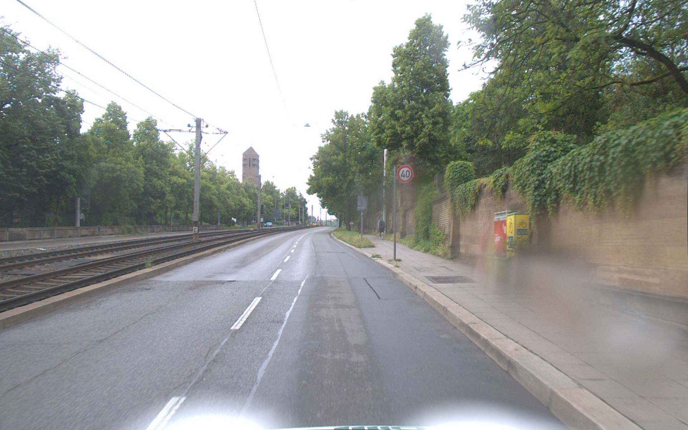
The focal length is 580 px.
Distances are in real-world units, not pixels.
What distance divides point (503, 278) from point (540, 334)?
20.4ft

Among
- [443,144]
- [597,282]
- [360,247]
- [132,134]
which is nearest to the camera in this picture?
[597,282]

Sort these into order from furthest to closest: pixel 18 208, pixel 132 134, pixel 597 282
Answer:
pixel 132 134 → pixel 18 208 → pixel 597 282

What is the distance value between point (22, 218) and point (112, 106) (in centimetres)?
1492

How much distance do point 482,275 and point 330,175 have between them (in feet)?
215

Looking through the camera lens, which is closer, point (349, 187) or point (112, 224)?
point (112, 224)

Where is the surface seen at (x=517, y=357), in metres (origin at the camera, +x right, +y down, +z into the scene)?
(1.68, 1.39, 5.80)

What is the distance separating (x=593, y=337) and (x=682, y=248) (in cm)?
170

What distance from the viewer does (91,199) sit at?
5774 cm

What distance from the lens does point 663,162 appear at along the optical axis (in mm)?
7415

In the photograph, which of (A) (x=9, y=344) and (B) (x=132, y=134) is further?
(B) (x=132, y=134)

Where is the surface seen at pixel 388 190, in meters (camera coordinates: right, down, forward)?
(3.47, -1.79, 51.12)

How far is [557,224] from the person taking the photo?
36.8 feet

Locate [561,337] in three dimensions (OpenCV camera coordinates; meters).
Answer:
(2.40, 1.36, 6.55)

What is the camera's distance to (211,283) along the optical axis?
515 inches

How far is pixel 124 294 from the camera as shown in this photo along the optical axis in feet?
36.3

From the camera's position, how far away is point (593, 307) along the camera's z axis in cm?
869

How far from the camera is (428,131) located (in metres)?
40.7

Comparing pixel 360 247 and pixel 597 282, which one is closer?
pixel 597 282

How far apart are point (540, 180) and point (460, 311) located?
163 inches

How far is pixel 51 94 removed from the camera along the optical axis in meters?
38.9

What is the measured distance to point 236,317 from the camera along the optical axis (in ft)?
28.3

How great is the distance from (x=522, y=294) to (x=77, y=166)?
42.2 meters
